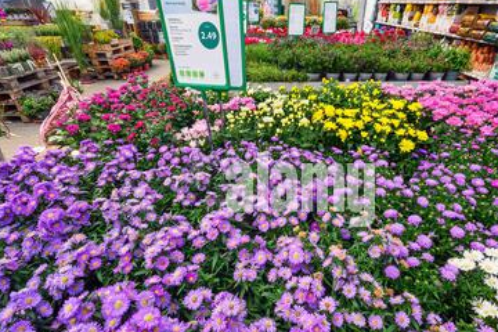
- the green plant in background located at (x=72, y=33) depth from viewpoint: 3.77m
